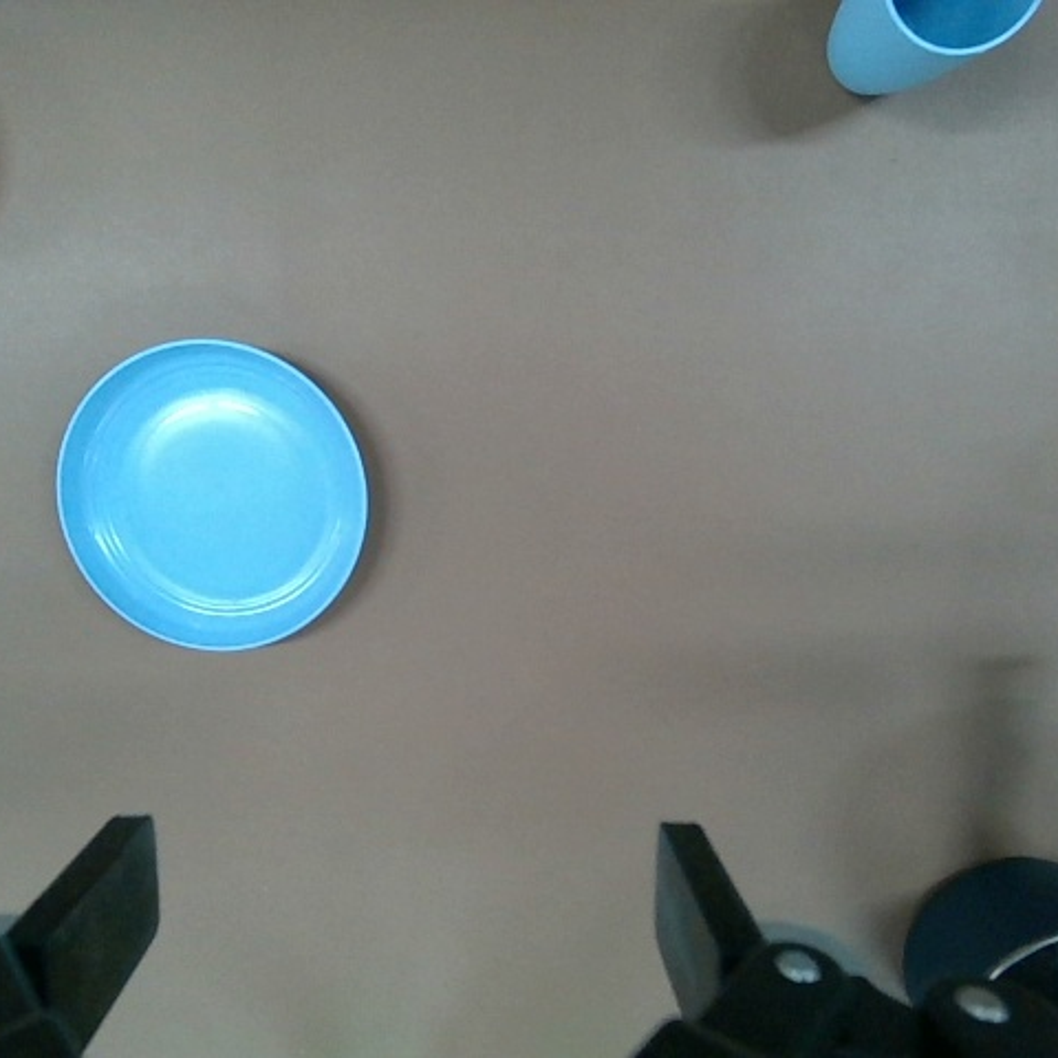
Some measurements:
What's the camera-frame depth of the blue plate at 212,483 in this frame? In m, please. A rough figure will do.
0.56 metres.

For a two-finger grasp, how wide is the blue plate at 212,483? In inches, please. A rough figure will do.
8 inches.

